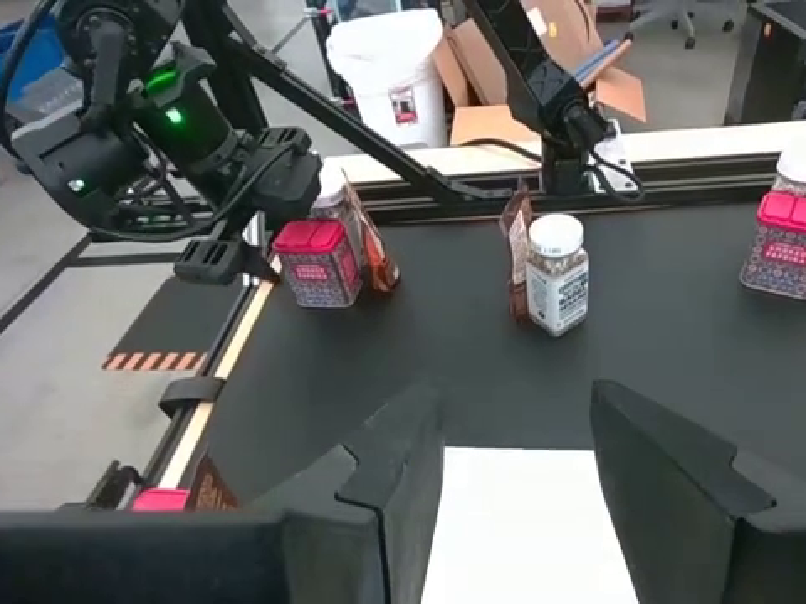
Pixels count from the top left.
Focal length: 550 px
### If I flick the jar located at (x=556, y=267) sideways toward whichever left-or-right border of the image is farthest, does it go right or left?
Left

### Viewed in portrait after a clockwise quarter-turn, does the jar lie toward the bottom or top?
Bottom

